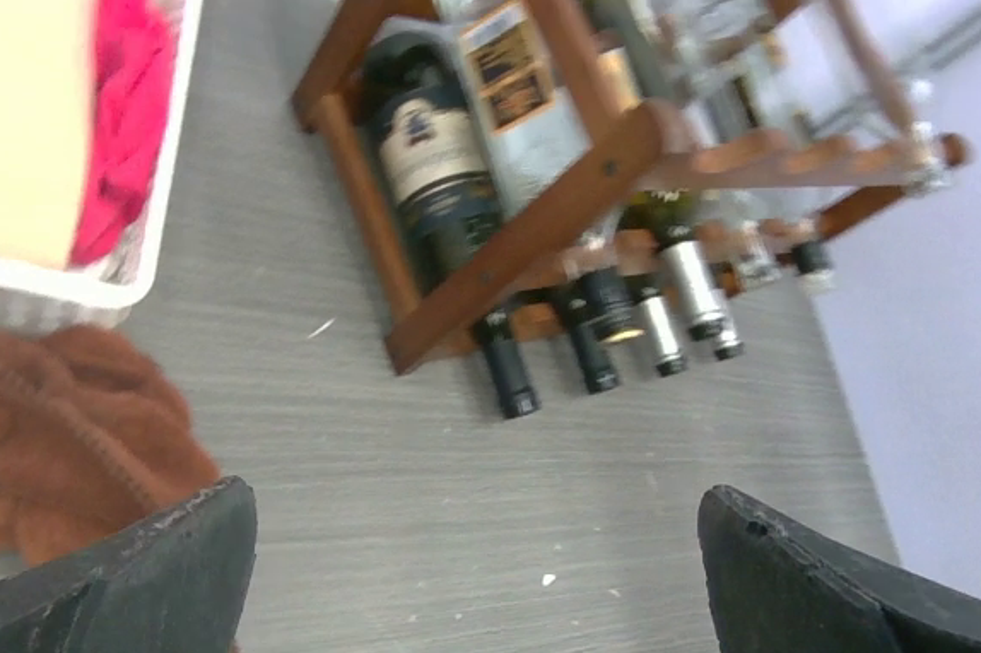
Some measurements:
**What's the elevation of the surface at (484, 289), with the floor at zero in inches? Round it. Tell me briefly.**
Measured up from the floor, the surface at (484, 289) is at 5 inches.

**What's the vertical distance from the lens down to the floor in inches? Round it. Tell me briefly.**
The camera is 17 inches above the floor.

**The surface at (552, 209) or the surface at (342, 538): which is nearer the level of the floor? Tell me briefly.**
Of the surface at (552, 209) and the surface at (342, 538), the surface at (342, 538) is lower.

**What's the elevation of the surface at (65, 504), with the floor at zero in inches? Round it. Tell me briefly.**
The surface at (65, 504) is 3 inches above the floor.

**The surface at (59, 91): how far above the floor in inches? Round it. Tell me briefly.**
Measured up from the floor, the surface at (59, 91) is at 4 inches.

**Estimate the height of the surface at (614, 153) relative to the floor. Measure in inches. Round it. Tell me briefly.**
The surface at (614, 153) is 9 inches above the floor.

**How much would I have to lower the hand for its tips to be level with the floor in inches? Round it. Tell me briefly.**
The tool tip's height over the floor is 12 inches.

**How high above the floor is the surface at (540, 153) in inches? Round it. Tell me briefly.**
Relative to the floor, the height of the surface at (540, 153) is 6 inches.

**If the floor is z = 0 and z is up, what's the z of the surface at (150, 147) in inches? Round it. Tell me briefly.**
Relative to the floor, the height of the surface at (150, 147) is 3 inches.

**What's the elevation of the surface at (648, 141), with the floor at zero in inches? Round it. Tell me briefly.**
The surface at (648, 141) is 10 inches above the floor.

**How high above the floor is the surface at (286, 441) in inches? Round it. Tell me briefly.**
Relative to the floor, the height of the surface at (286, 441) is 0 inches.

